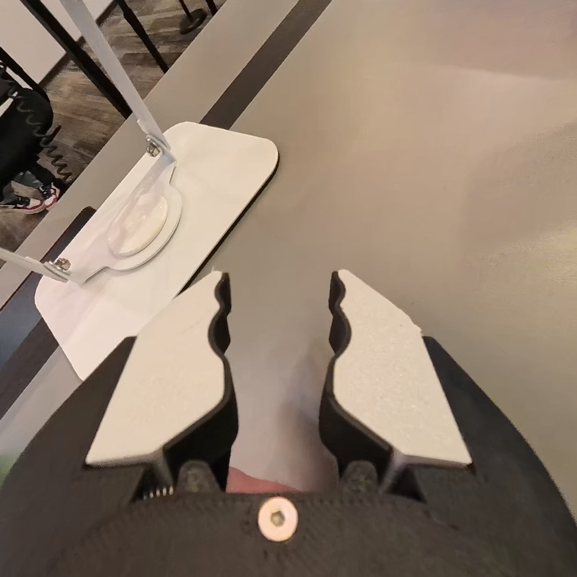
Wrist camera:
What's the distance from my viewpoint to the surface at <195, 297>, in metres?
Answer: 0.107
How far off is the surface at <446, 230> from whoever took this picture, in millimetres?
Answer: 168
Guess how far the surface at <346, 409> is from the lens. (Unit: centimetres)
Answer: 6.9
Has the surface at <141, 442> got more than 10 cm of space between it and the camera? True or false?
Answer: False.
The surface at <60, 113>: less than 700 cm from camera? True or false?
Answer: True.
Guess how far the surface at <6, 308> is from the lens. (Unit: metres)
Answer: 0.306
